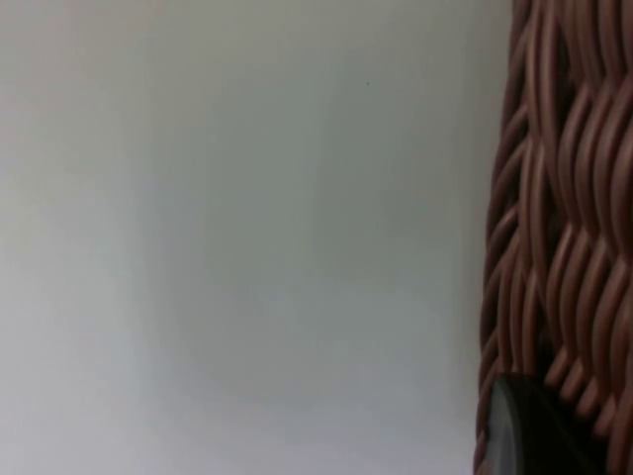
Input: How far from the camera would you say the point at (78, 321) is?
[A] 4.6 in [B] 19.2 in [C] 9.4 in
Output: C
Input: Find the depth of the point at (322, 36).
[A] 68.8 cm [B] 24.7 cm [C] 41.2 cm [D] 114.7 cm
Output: B
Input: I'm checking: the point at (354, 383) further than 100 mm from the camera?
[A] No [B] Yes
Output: B
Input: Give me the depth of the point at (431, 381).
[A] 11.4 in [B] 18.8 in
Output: A
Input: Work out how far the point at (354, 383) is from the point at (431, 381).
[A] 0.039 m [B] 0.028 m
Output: A
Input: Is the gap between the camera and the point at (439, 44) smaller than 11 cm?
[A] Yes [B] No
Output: B
